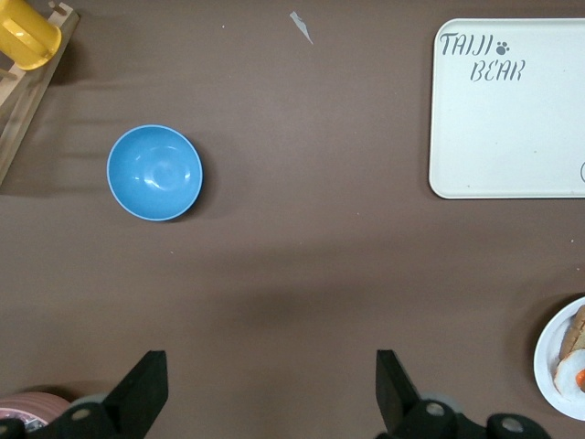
**Question:** How far laterally do the gripper fingers have to travel to be aligned with the round blue bowl at pixel [155, 171]?
A) 20.0 cm to the right
B) 20.0 cm to the left
**Answer:** B

**Question:** distance camera the round blue bowl at pixel [155, 171]
A) 102.4 cm
B) 197.1 cm
C) 53.2 cm
D) 27.7 cm
**Answer:** C

**Question:** Based on the wrist camera, what up or down move of the end effector aligns it with the round blue bowl at pixel [155, 171]?
A) 10.8 cm up
B) 10.8 cm down
**Answer:** A

